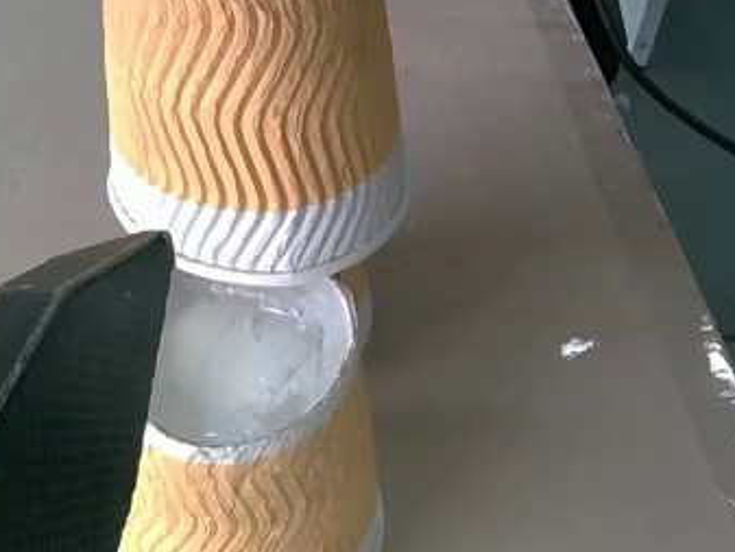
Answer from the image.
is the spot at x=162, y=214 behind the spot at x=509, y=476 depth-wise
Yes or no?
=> no
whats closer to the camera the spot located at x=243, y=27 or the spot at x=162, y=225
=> the spot located at x=243, y=27
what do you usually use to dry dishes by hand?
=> a dish towel
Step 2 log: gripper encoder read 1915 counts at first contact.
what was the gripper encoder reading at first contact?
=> It read 1915 counts.
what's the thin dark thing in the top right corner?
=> It looks like a black cable.
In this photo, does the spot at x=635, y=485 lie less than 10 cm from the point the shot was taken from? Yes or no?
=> no
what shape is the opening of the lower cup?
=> It's round.
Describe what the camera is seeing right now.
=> Orange-brown and white cups with wavy ridges are on a grey-brown surface, one with its open top showing a whitish inside, with a dark gripper finger at the left.
